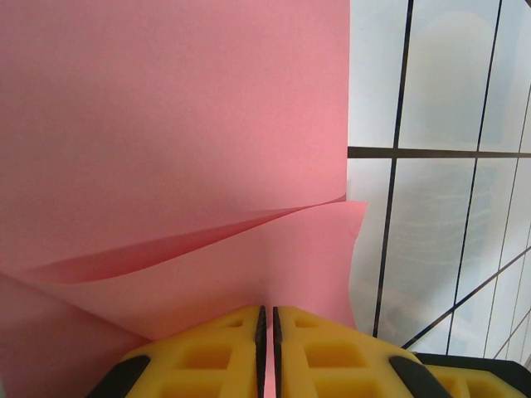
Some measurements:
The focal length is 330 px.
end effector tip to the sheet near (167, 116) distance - 0.062m
